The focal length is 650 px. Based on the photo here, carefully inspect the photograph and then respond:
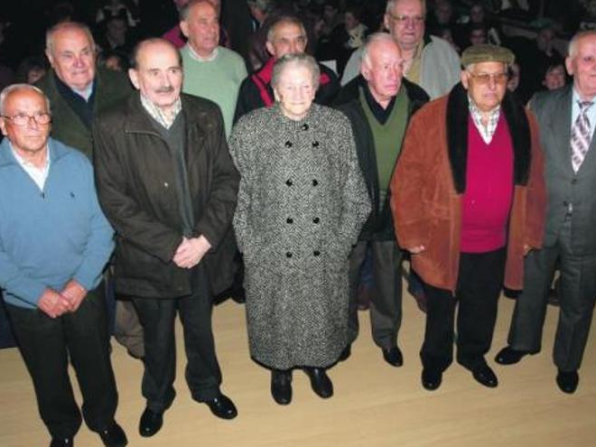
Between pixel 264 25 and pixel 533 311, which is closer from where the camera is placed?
pixel 533 311

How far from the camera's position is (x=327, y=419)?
3.38 m

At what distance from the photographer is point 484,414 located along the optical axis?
11.1 ft

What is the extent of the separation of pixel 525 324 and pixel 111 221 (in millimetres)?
2349

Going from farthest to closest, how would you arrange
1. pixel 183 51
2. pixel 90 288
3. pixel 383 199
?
pixel 183 51, pixel 383 199, pixel 90 288

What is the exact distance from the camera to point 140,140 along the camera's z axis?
2.77 m

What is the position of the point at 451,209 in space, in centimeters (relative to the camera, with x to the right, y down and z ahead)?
(74, -7, 310)

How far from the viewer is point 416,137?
10.2 ft

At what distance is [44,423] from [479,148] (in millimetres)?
2449

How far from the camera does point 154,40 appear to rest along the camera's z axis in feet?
9.09

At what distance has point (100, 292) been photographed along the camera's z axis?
293 centimetres

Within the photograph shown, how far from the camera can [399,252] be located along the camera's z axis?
3604 millimetres

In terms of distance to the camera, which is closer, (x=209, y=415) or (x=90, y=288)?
(x=90, y=288)

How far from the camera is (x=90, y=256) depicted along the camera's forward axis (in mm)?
2805

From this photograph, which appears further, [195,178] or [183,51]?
[183,51]

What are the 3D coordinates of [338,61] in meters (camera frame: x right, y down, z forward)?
(0.48, -1.93, 7.70)

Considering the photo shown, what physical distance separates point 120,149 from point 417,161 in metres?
1.39

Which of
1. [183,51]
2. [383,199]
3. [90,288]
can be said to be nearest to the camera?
[90,288]

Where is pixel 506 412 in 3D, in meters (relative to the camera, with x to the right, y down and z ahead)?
(1.10, 1.00, 3.41)

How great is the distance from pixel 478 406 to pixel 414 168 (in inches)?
53.1

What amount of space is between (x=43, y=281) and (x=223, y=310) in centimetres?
177

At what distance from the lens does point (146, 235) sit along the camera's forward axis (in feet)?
9.27

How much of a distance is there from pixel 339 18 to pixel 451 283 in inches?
279
